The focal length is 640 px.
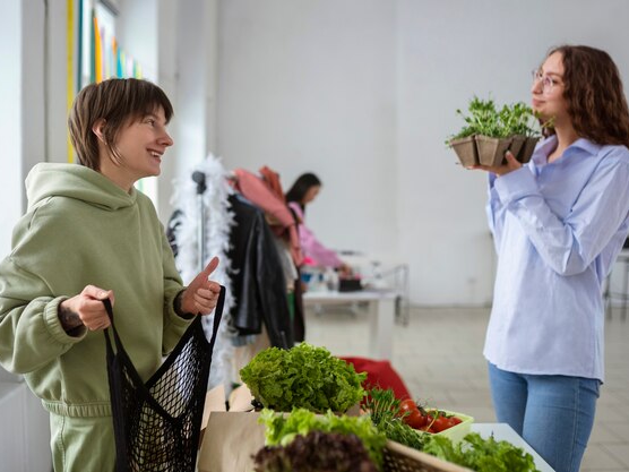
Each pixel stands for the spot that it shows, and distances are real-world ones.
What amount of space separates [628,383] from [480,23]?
14.6 ft

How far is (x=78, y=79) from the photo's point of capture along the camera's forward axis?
251 cm

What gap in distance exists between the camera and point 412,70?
337 inches

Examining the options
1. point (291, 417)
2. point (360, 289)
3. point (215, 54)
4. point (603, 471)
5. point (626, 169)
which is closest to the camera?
point (291, 417)

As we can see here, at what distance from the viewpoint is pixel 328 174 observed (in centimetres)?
871

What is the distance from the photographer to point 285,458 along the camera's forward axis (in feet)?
2.74

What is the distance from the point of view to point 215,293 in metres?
1.38

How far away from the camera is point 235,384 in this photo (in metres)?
3.46

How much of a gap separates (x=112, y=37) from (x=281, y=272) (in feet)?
5.85

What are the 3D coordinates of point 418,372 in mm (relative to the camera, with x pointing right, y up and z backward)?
(863, -1142, -5337)

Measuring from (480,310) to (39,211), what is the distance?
7.89 m

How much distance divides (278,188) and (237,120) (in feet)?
16.2

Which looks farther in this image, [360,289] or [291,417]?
[360,289]

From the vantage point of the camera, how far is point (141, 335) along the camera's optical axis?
4.29 feet

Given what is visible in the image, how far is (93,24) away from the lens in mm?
3219

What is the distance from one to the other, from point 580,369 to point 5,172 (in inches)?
70.0

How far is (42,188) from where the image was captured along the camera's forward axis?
1.26 metres

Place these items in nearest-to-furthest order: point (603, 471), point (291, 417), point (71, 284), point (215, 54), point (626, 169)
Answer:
point (291, 417) → point (71, 284) → point (626, 169) → point (603, 471) → point (215, 54)

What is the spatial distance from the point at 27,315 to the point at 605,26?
3012mm

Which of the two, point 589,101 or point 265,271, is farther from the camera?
point 265,271

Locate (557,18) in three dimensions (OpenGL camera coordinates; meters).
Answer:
(2.06, 1.85, -5.45)

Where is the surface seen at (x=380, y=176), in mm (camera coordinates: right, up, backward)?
(908, 823, -8778)

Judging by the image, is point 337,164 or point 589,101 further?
point 337,164
